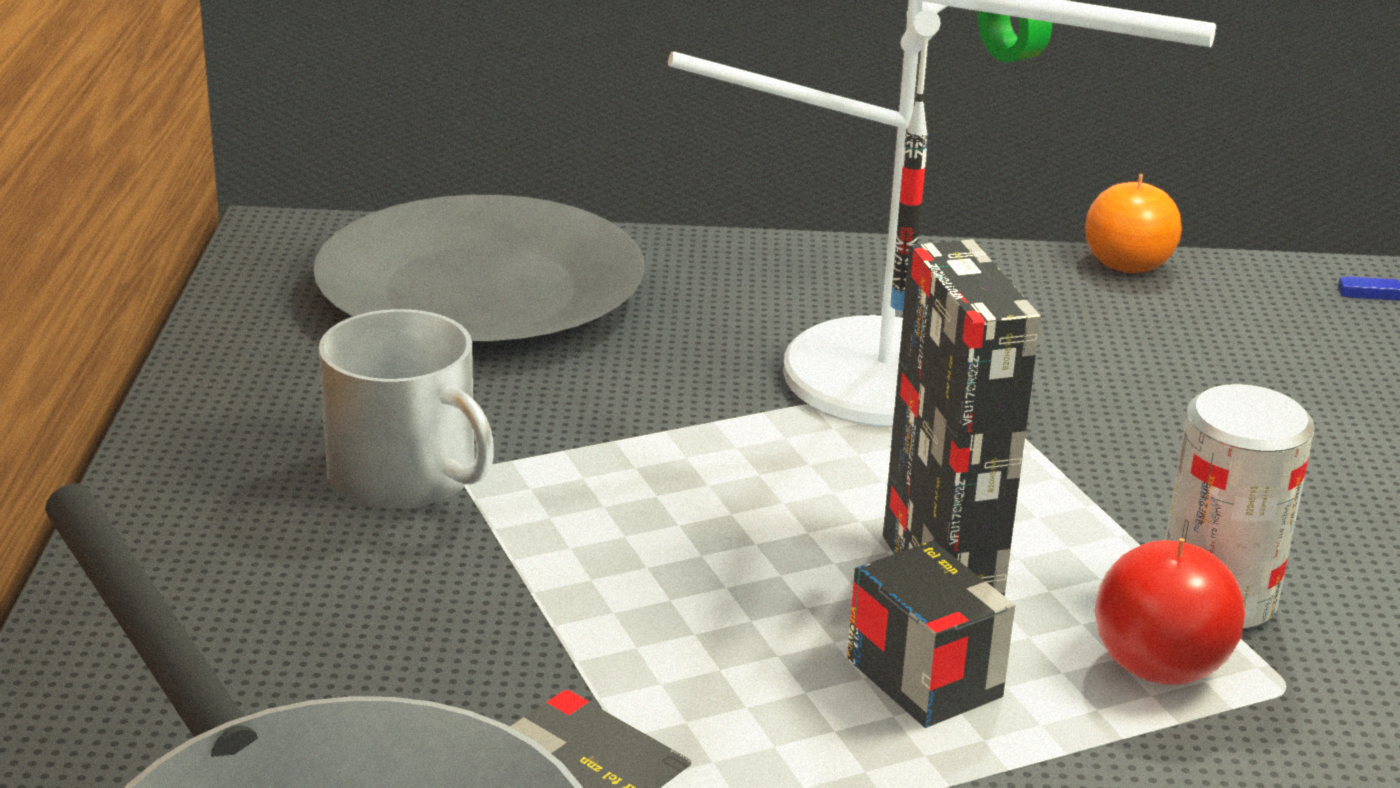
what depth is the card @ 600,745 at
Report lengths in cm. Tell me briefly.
104.8 cm or so.
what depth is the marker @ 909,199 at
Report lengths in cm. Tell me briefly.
114.5 cm or so.
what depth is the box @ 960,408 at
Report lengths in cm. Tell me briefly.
108.1 cm or so.
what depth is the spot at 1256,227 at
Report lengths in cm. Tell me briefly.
346.1 cm or so.
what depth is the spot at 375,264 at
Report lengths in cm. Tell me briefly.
148.6 cm or so.
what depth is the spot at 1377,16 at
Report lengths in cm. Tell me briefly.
439.0 cm or so.
